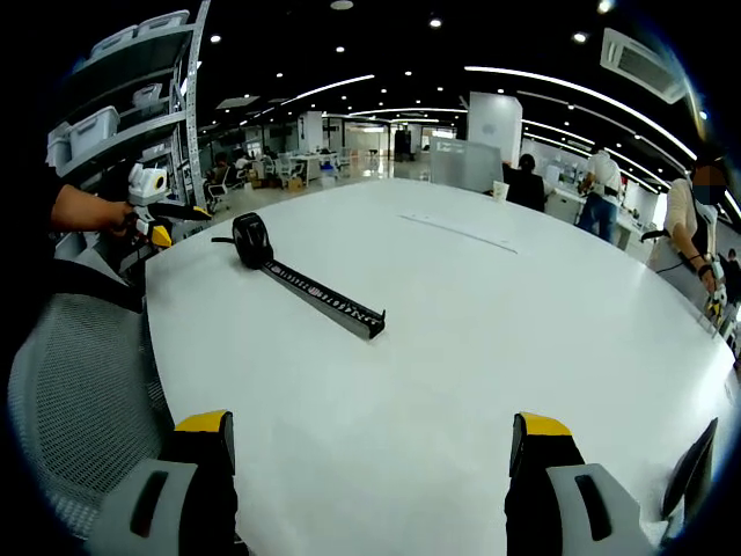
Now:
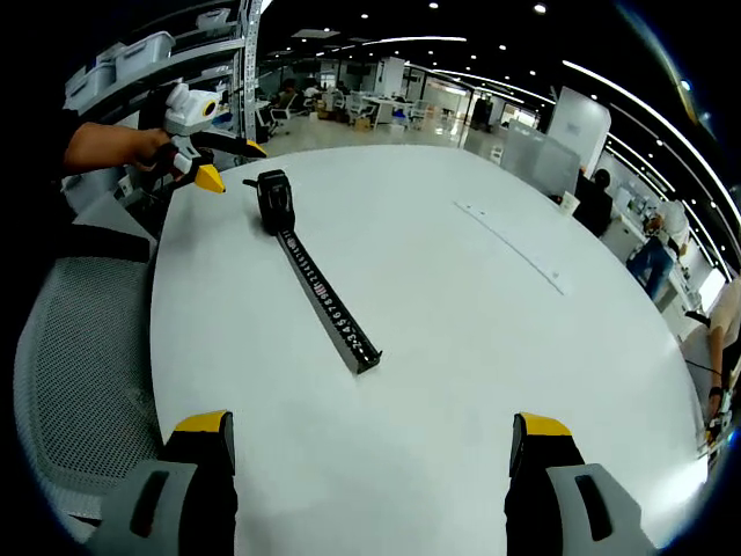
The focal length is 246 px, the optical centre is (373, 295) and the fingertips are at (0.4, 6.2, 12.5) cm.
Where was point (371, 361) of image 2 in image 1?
[378, 323]
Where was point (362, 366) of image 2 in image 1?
[374, 330]
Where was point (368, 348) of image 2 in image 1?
[372, 315]
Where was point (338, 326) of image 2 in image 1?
[340, 309]
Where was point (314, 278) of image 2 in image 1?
[306, 286]
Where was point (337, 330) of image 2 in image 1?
[341, 312]
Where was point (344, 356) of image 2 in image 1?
[352, 329]
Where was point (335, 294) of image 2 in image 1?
[329, 289]
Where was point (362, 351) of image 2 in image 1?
[368, 319]
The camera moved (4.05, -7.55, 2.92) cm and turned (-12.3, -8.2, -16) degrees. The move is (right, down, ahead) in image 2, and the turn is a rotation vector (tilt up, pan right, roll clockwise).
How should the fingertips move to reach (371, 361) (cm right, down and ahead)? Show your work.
Match in image 1: (378, 323)
Lens distortion: small
With the camera's turn undone = (378, 323) rotated by (12.3, 8.2, 16) degrees = (413, 276)
Disparity in y = 276 - 361 = -85 px
Pixels from centre = 276 - 295 = -19 px
Depth = (focal length * move down - pixels from centre * move ahead) / disparity = (246 * (-7.55) - (-19) * 2.92) / (-85) = (-1857.3 - (-55.48)) / (-85) = -1801.82 / (-85) = 21.2 cm
Right of the camera = (x - centre x) * depth / focal length = (371 - 373) * 21.2 / 246 = -0.2 cm
Down from the camera = (y - centre y) * depth / focal length = (361 - 295) * 21.2 / 246 = 5.7 cm
From the fingertips = (right, down, depth) - fingertips = (-0.2, 5.7, 21.2) - (0.4, 6.2, 12.5) = (-0.6, -0.5, 8.7) cm
Would closing now pinch that exact spot? no
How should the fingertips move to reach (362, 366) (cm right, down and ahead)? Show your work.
Match in image 1: (374, 330)
Lens distortion: small
With the camera's turn undone = (374, 330) rotated by (12.3, 8.2, 16) degrees = (407, 281)
Disparity in y = 281 - 366 = -85 px
Pixels from centre = 281 - 295 = -14 px
Depth = (focal length * move down - pixels from centre * move ahead) / disparity = (246 * (-7.55) - (-14) * 2.92) / (-85) = (-1857.3 - (-40.88)) / (-85) = -1816.42 / (-85) = 21.4 cm
Right of the camera: about -1.0 cm
Down from the camera: about 6.4 cm
From the fingertips = (right, down, depth) - fingertips = (-1.0, 6.4, 21.4) - (0.4, 6.2, 12.5) = (-1.4, 0.2, 8.9) cm
Would closing now pinch that exact spot? no
